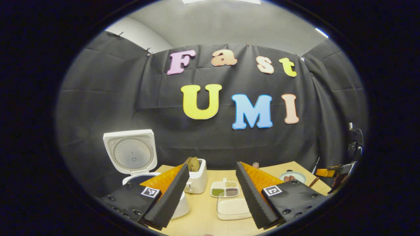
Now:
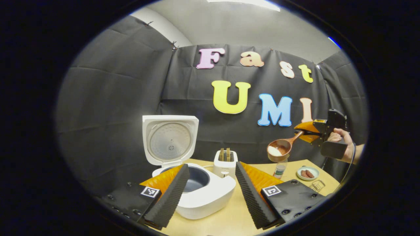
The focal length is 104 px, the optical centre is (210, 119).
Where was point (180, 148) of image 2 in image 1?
[143, 159]
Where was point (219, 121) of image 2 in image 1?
[191, 128]
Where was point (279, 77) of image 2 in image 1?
[255, 74]
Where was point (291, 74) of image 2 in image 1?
[270, 70]
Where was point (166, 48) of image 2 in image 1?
[139, 56]
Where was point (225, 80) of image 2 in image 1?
[194, 84]
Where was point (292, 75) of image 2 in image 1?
[271, 70]
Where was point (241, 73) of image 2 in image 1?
[213, 75]
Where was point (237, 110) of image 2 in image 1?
[208, 115]
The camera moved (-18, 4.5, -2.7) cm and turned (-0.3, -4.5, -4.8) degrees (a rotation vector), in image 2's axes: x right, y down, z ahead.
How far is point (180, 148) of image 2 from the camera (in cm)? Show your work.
Match in image 1: (143, 159)
Lens distortion: too large to triangulate
Estimated depth ≈ 46.4 cm
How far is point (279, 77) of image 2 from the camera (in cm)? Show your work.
Match in image 1: (255, 74)
Lens distortion: too large to triangulate
Estimated depth ≈ 82.7 cm
